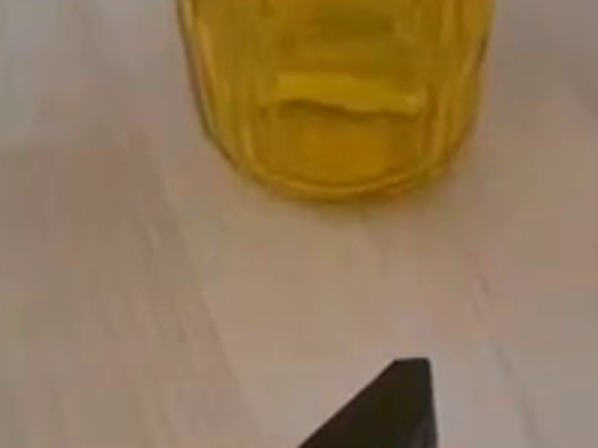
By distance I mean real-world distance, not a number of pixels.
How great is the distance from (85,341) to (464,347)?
7.1 centimetres

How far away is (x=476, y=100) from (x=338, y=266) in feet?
0.15

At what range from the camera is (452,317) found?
0.19 metres

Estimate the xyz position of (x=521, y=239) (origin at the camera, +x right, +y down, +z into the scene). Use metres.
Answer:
(0.046, 0.003, 0.199)

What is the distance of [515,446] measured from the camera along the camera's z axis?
0.17m

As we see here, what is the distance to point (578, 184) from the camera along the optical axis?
0.21 meters

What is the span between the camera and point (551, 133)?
0.21 metres

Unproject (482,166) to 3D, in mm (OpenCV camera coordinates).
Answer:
(40, -12, 211)

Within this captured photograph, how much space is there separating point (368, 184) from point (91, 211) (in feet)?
0.19

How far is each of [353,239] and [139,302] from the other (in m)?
0.04

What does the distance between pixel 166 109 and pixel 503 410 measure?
0.10m

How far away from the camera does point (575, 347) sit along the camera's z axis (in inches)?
7.23

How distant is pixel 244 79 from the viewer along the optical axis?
188 mm

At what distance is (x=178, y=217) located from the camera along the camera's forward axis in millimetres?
208

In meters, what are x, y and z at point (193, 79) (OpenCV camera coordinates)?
(-0.020, -0.029, 0.202)

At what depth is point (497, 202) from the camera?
205 millimetres

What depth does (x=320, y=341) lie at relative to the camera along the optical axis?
0.620ft
